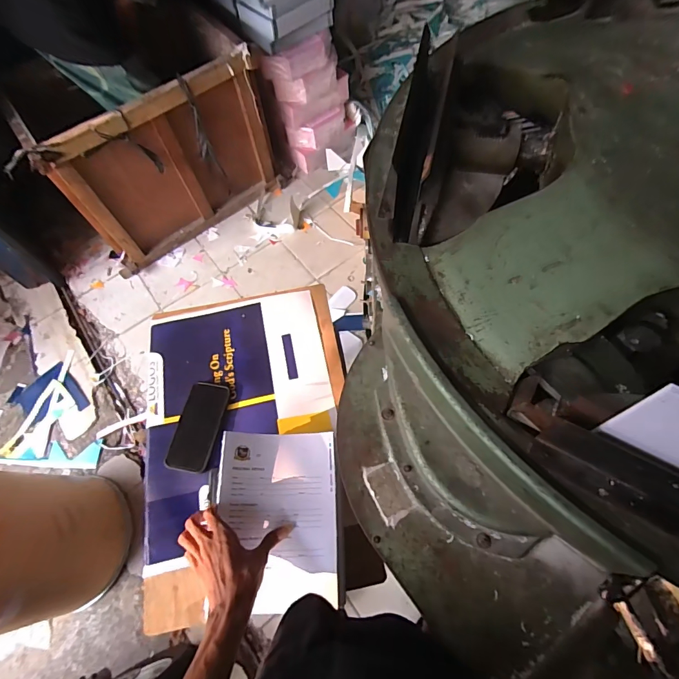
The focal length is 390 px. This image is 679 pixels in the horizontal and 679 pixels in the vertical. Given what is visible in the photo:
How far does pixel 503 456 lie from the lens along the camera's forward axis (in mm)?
439

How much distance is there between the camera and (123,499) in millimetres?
1384

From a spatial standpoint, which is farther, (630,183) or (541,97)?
(541,97)

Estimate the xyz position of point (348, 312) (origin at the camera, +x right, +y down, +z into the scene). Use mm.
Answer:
(36, -113, 1625)

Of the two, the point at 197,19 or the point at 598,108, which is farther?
the point at 197,19

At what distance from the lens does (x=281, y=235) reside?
1.872 meters

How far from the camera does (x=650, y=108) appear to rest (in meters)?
0.581

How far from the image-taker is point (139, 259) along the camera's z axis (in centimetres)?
178.4

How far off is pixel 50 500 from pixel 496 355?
1255 mm

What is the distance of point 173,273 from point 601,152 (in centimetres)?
168.5

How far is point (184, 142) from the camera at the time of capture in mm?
1540

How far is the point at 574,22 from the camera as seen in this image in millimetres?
801

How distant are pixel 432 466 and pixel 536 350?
19.4 cm

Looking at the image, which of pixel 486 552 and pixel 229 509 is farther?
pixel 229 509

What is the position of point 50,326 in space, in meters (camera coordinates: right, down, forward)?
(-1.275, -0.058, 1.736)

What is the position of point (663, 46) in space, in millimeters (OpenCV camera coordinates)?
(532, -481, 647)

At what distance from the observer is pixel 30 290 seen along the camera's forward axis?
1.794m

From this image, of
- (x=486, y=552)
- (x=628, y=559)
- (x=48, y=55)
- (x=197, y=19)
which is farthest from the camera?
(x=197, y=19)

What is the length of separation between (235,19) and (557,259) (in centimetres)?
189.1

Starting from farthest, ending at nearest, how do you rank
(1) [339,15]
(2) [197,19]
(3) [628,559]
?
1. (1) [339,15]
2. (2) [197,19]
3. (3) [628,559]

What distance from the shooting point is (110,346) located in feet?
5.490

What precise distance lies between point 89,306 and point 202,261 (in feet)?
1.772

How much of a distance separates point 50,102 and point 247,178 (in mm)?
789
